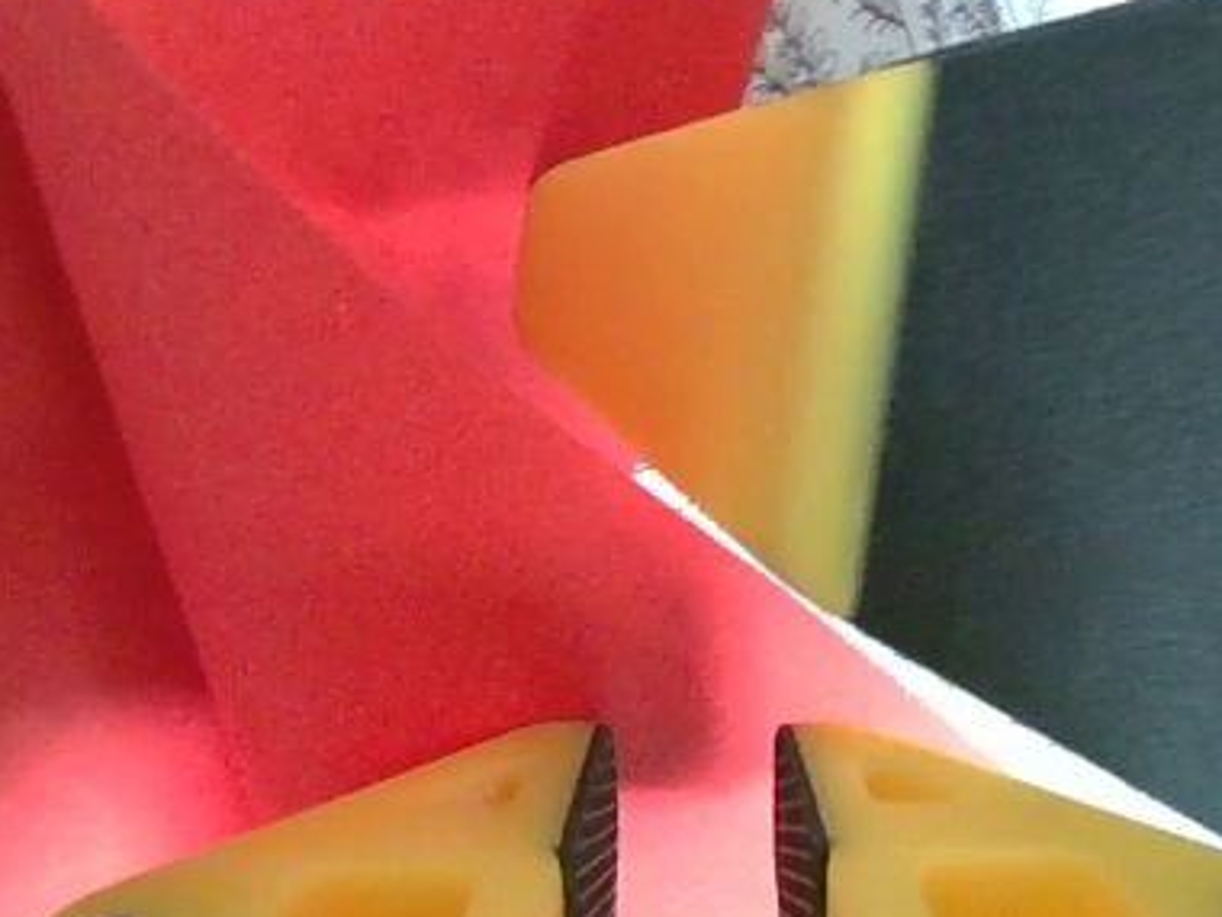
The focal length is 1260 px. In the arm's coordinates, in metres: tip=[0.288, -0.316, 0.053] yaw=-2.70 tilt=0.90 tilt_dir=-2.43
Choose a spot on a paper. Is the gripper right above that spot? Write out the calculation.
Paper: at (278, 27)
Where the gripper would land: (629, 744)
Error right in the picture ≈ -0.006 m
Error up in the picture ≈ 0.055 m
Picture right, in the arm's axes = (cos(yaw), sin(yaw)) = (cos(-2.70), sin(-2.70)) = (-0.904, -0.427)
Picture up, in the arm's axes = (-sin(yaw), cos(yaw)) = (0.427, -0.904)
Move = error right × picture right + error up × picture up = -0.006 × (-0.904, -0.427) + 0.055 × (0.427, -0.904) = (0.029, -0.047) m
Goal = tip + move = (0.288, -0.316) + (0.029, -0.047) = (0.317, -0.363) m
Length of the move = √(0.029² + (-0.047)²) = 0.055 m
Lined up (within 0.02 m)? 0.055 ≥ 0.02, so no
